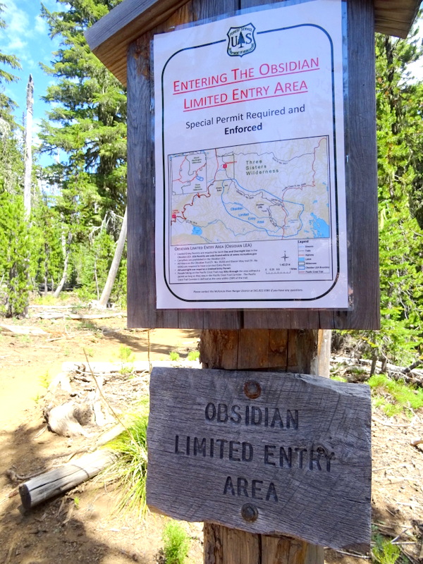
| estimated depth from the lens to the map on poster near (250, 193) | 771 mm |
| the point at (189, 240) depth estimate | 794 mm |
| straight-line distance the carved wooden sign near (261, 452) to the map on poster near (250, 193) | 393 mm |
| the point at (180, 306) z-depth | 795 mm |
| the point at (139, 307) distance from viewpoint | 817 mm |
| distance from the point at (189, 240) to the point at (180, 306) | 102 mm |
